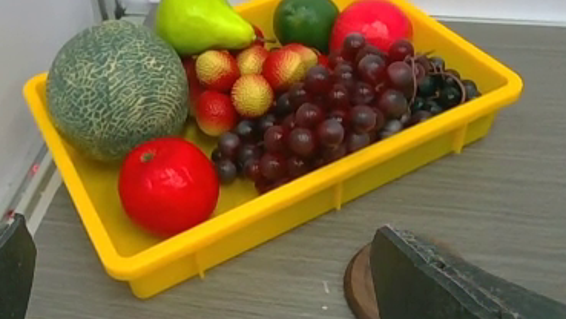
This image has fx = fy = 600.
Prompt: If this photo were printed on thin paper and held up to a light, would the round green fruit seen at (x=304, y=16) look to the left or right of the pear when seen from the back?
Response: left

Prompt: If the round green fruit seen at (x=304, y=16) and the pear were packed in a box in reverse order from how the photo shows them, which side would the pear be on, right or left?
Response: right

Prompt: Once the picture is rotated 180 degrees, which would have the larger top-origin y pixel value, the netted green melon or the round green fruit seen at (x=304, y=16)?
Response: the round green fruit

